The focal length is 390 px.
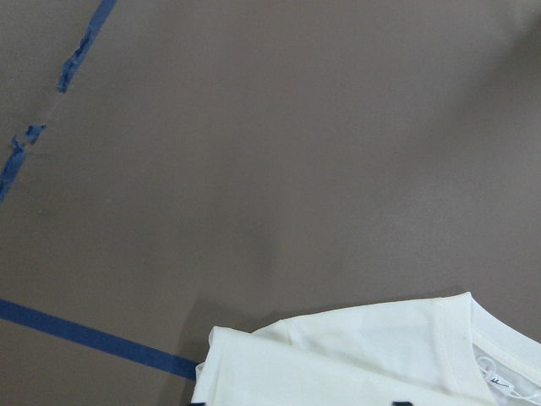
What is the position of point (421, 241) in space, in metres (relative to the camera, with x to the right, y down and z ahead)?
(0.108, 0.026, 0.283)

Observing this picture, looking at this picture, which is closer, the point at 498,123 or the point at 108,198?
the point at 108,198

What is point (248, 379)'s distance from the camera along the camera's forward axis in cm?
23.0

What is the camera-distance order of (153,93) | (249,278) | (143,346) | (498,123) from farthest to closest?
(498,123)
(153,93)
(249,278)
(143,346)

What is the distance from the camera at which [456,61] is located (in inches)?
13.33

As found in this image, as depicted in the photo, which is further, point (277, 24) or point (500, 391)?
point (277, 24)

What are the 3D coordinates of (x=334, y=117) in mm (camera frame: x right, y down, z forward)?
(49, -68, 303)

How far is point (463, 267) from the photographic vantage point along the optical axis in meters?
0.282

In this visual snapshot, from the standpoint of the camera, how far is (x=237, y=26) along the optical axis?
314 mm

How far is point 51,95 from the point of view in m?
0.272

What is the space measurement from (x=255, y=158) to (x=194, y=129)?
48 millimetres

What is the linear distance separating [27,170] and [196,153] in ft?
0.357

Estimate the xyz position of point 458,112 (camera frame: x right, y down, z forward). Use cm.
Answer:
(15.4, -7.6, 32.2)

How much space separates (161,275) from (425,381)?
7.13 inches

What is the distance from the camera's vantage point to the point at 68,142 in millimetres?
264

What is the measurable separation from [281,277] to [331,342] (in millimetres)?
51

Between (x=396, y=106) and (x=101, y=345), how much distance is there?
0.886ft

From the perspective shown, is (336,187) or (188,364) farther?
(336,187)

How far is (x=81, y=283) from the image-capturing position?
239 millimetres

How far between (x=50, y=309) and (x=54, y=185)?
0.256ft

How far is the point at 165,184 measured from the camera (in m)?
0.266

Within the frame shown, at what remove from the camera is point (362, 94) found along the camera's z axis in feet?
1.028

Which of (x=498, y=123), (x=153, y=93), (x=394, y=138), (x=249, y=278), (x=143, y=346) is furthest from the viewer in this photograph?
(x=498, y=123)
